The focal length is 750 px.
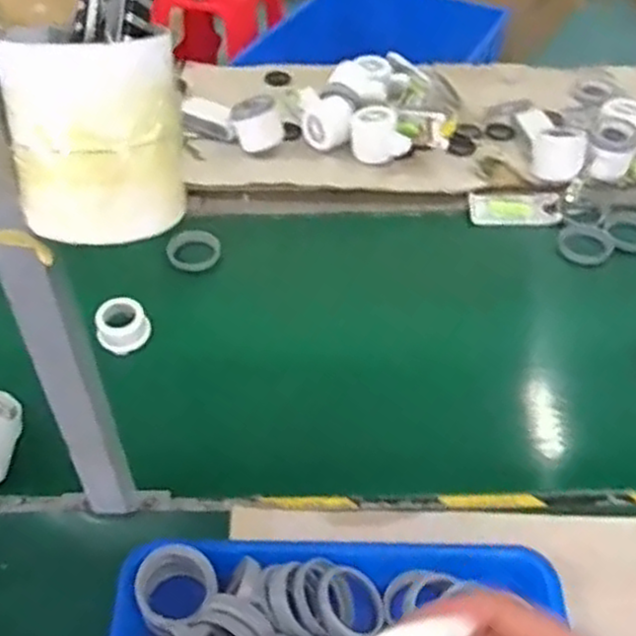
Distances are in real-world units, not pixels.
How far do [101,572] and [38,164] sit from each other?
37.8 cm

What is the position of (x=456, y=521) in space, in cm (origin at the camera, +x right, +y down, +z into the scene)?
(11.7, 17.2, 62.5)

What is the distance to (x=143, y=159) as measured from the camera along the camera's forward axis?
363mm

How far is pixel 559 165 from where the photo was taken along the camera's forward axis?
978mm

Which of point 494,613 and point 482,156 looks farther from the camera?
point 482,156

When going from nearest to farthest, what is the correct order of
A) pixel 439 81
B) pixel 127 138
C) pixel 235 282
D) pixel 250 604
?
pixel 127 138 → pixel 250 604 → pixel 235 282 → pixel 439 81

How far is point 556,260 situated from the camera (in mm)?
928

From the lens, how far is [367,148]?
1014 mm

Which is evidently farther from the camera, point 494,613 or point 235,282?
point 235,282

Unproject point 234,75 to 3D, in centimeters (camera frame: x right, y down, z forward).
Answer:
(-13.4, -38.2, 123.1)

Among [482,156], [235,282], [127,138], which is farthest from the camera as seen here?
[482,156]

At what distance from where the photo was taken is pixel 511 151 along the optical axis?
41.58 inches

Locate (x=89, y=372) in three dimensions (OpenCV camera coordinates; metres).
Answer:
(-0.163, 0.039, 0.527)

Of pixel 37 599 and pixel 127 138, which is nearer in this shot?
pixel 127 138

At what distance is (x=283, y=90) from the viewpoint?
1182mm

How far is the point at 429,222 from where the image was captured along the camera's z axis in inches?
38.27

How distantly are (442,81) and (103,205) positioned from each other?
910 millimetres

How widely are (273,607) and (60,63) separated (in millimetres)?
382

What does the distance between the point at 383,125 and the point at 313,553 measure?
2.008 ft

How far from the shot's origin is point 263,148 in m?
1.044

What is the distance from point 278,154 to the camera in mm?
1045

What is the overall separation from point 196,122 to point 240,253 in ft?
0.864

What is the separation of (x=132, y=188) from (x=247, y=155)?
27.41 inches
